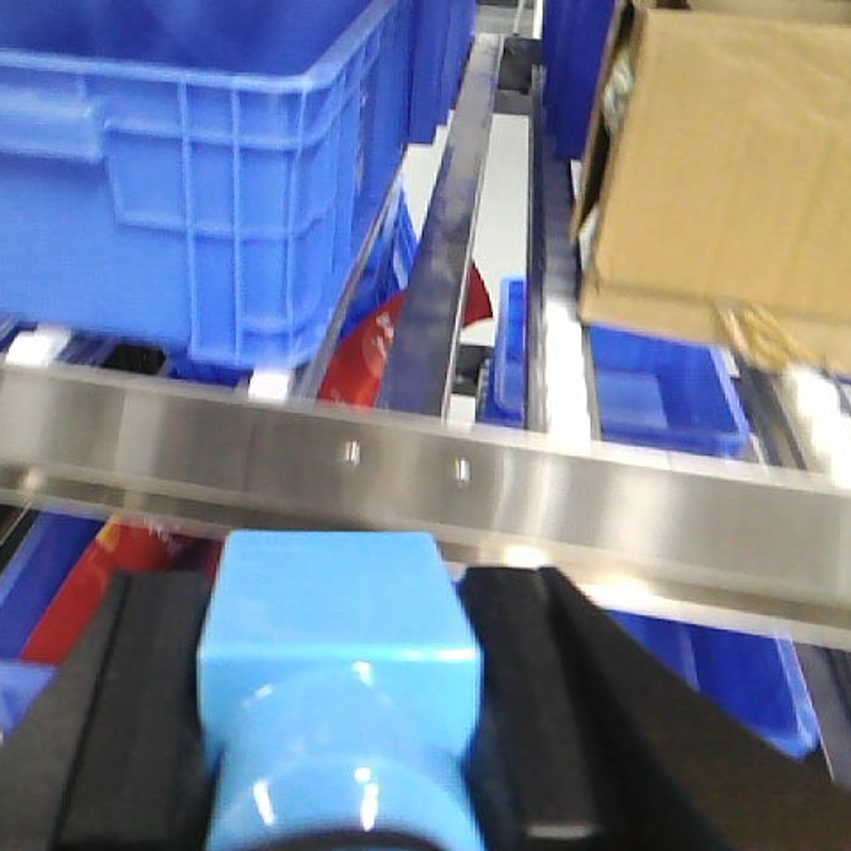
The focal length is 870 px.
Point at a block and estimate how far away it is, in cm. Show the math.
Pixel: (337, 646)
Endpoints: (197, 691), (481, 691)
Apparent size = 481 - 197 = 284 px
Physical size ~ 3.0 cm
Distance = focal length * physical size / apparent size = 870 * 3.0 / 284 = 9.2 cm
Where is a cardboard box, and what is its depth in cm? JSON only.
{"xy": [757, 160], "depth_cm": 48.9}
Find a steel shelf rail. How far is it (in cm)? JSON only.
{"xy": [296, 444], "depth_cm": 47.8}
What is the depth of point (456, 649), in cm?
9.3
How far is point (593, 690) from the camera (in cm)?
9.0
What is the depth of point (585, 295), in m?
0.567
